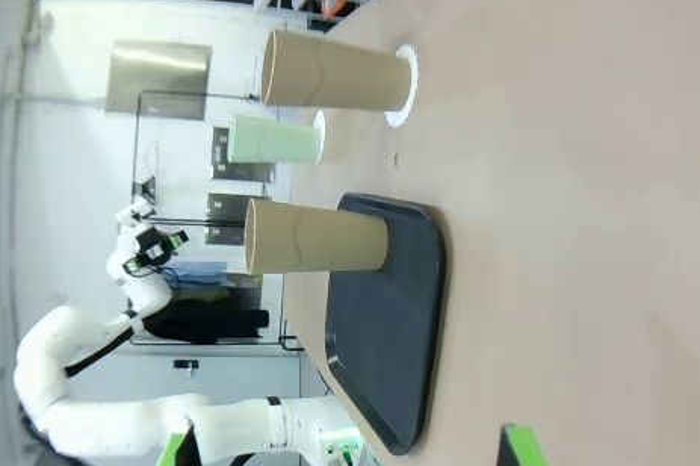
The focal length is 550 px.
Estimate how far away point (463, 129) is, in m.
0.471
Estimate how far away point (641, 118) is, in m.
0.270
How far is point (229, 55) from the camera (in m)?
3.982
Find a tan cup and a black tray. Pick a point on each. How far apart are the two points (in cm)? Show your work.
Tan cup: pixel (286, 236), depth ≈ 58.6 cm
Black tray: pixel (381, 312), depth ≈ 63.7 cm
Difference in the image plane ≈ 13.5 cm
Depth difference = 63.7 - 58.6 = 5.1 cm
Straight-line distance = √(difference in the image plane² + depth difference²) = √(13.5² + 5.1²) = 14.4 cm
